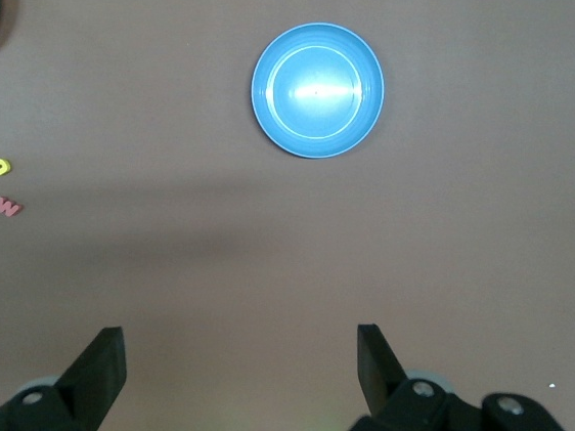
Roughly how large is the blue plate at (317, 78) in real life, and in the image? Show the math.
Real size ~ 19.5 cm
Edges: (317, 23), (317, 157)
Size in pixels = 157 - 23 = 134 px
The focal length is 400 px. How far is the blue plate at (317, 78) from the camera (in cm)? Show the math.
Depth = focal length * real size / size in pixels = 400 * 19.5 / 134 = 58.2 cm
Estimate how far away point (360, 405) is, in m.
0.682
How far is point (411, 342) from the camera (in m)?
0.662
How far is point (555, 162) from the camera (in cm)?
61.2
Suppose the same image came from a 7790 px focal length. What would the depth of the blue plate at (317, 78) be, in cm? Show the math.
Depth = focal length * real size / size in pixels = 7790 * 19.5 / 134 = 1133.6 cm
